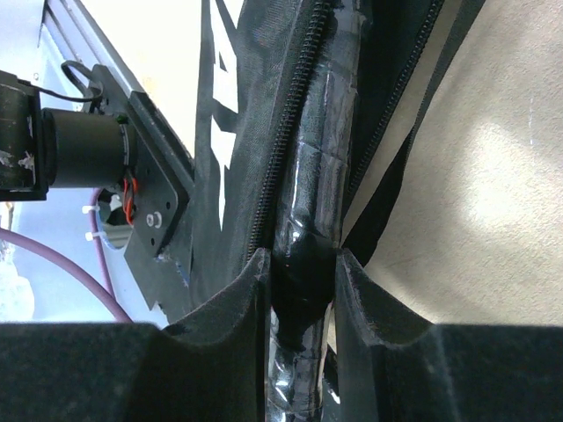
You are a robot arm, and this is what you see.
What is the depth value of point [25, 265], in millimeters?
651 mm

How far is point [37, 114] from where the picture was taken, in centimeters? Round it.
29 cm

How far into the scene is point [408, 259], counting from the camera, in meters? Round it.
0.17 m

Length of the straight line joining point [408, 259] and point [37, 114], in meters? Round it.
0.28 m

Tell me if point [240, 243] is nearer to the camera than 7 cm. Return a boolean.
false

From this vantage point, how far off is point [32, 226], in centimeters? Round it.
60 cm

